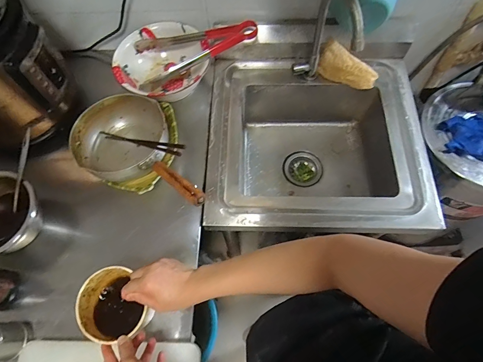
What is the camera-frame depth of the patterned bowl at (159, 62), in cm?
76.0
